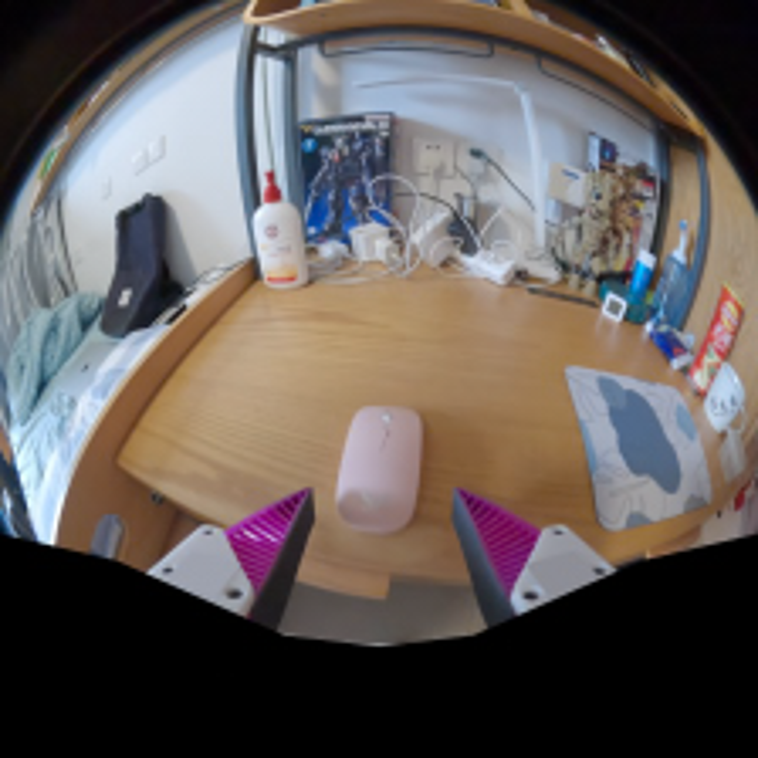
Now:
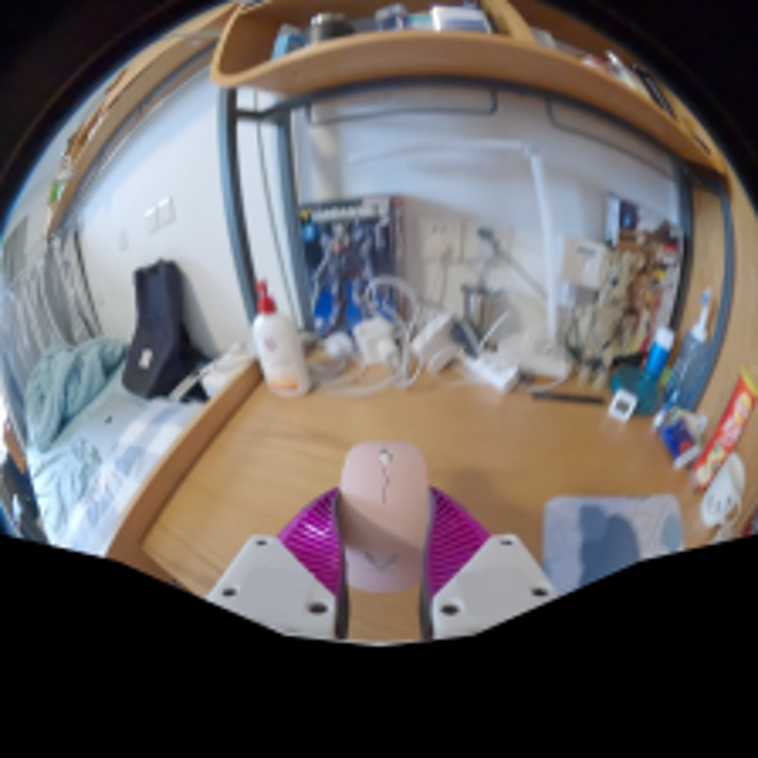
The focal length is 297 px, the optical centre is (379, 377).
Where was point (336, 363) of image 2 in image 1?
[333, 262]
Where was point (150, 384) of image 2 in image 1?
[129, 318]
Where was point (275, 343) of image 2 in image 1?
[277, 230]
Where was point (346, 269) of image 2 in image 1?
[344, 176]
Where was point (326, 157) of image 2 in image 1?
[327, 86]
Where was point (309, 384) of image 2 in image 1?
[307, 276]
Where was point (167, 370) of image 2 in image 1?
[147, 302]
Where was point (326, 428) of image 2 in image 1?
[329, 309]
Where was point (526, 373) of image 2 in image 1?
[520, 271]
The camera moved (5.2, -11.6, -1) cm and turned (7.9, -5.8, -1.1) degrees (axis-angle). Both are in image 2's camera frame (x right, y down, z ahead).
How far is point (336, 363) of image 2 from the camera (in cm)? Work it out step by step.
In image 1: (333, 262)
Lens distortion: too large to triangulate
Depth ≈ 56.9 cm
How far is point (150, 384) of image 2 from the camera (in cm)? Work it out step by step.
In image 1: (129, 318)
Lens distortion: too large to triangulate
Depth ≈ 72.3 cm
